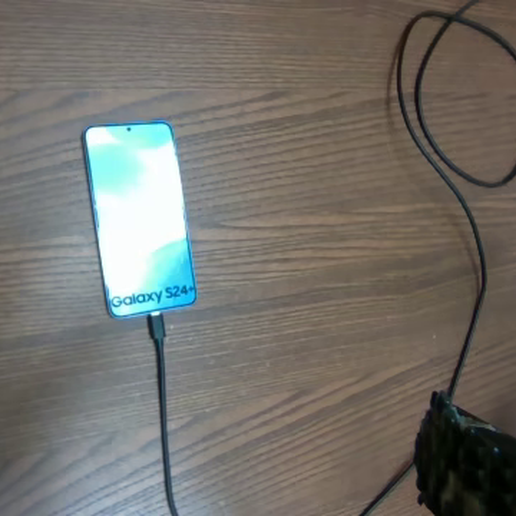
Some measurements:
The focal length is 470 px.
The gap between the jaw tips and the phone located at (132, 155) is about 318 millimetres.
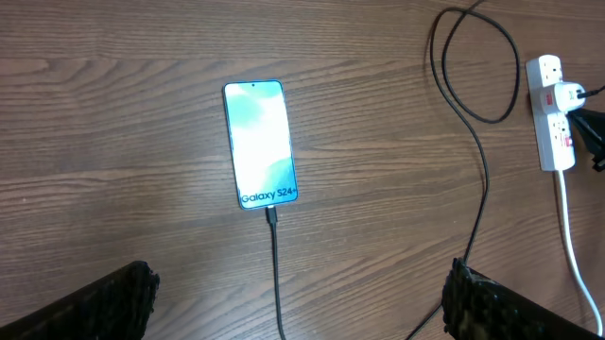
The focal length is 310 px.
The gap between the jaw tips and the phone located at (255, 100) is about 319 millimetres.
